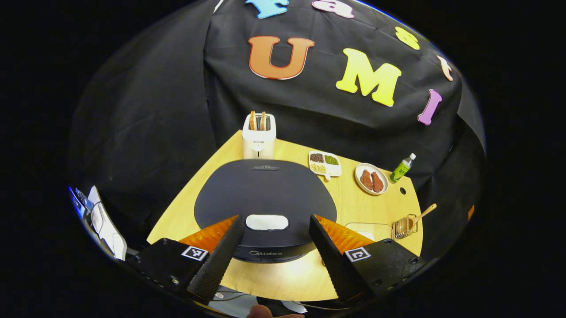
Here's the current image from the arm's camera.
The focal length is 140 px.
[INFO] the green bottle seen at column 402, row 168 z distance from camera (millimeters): 479
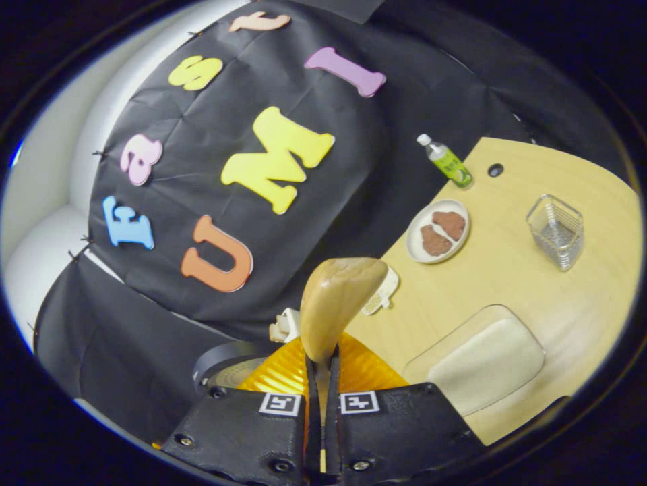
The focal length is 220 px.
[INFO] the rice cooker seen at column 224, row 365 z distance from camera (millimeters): 260
